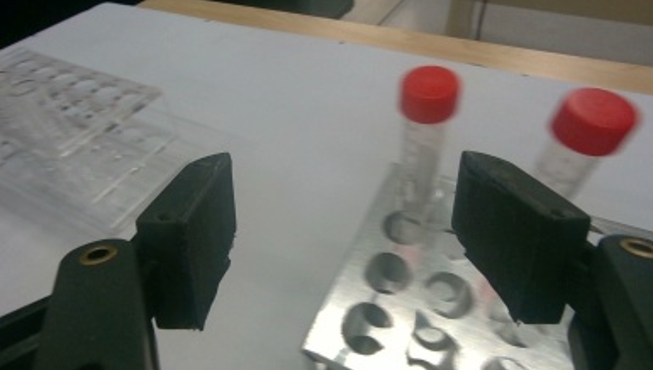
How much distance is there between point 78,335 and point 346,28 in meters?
0.52

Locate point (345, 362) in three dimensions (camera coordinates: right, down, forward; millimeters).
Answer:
(6, 59, 122)

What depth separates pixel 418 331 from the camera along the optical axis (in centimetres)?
12.8

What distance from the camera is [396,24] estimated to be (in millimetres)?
2082

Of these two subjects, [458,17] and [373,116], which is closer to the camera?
[373,116]

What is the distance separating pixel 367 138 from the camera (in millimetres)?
315

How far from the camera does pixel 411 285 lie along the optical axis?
0.14 metres

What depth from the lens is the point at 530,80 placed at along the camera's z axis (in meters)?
0.37

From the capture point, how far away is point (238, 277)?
22.7 centimetres

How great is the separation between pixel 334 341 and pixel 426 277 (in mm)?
42

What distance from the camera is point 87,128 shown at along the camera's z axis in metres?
0.22

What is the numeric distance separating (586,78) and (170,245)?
1.542ft

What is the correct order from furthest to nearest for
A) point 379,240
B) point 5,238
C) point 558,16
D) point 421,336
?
point 558,16
point 5,238
point 379,240
point 421,336

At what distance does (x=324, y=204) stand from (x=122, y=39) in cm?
38.9

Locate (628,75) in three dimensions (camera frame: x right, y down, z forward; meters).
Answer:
(0.326, -0.118, 0.401)

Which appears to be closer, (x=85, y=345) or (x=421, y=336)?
(x=85, y=345)

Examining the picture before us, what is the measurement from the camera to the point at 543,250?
0.07 m
